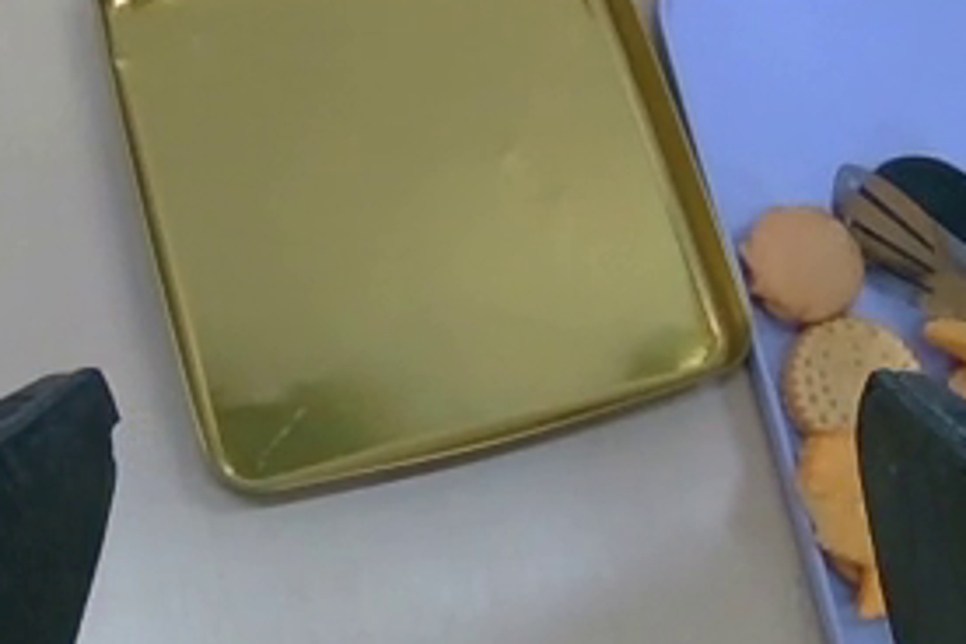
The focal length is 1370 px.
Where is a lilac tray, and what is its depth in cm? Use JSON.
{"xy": [820, 50], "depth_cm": 49.7}
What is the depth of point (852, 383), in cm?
43.6
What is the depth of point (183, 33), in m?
0.430
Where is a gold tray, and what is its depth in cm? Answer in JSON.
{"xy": [432, 225], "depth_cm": 42.9}
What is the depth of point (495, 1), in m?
0.466
